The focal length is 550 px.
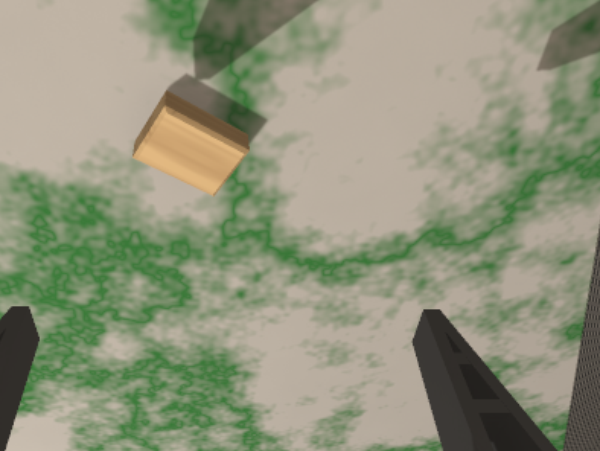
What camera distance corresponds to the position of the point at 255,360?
30.4 centimetres

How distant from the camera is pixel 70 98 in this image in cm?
18.7

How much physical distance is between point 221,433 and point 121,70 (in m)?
0.254

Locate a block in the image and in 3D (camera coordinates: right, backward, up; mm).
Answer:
(191, 143), at (-39, -191, 29)

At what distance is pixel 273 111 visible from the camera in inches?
8.00

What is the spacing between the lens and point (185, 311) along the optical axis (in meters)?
0.270

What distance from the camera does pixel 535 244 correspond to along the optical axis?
10.68 inches

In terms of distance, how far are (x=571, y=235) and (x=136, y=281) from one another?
0.668 ft

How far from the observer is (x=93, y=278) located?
246 millimetres

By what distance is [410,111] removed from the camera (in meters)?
0.212

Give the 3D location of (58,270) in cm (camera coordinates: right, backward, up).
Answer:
(-11.0, -24.0, -2.1)

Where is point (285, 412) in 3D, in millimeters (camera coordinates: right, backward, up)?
(-10, -344, -117)

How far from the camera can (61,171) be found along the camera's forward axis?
8.10 inches
